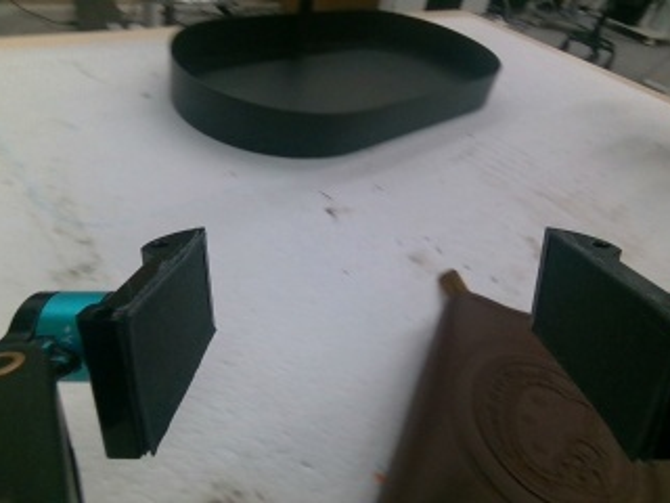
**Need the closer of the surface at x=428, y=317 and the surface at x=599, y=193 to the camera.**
The surface at x=428, y=317.

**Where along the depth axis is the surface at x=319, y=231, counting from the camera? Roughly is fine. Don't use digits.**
Twenty-three centimetres.

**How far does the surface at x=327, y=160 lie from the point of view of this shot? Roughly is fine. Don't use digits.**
Twenty-eight centimetres.

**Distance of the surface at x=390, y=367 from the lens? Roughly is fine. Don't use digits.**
Seventeen centimetres.

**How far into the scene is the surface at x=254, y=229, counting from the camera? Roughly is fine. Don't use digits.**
Twenty-two centimetres.

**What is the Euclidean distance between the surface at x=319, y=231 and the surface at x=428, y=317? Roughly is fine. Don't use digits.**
Seven centimetres.

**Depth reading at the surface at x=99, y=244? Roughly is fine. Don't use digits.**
Nineteen centimetres.

